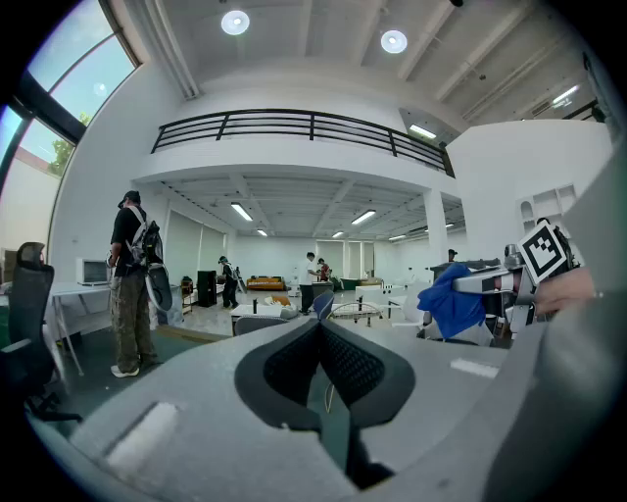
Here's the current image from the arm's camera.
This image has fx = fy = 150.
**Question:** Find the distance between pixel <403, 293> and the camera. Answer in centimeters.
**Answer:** 433 centimeters

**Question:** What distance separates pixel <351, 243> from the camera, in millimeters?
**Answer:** 5629 millimeters

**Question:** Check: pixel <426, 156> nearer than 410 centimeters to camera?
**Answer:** Yes

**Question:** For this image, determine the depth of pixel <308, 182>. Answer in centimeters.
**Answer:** 267 centimeters

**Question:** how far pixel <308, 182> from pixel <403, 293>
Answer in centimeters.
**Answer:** 436 centimeters

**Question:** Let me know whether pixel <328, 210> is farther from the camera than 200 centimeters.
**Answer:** Yes

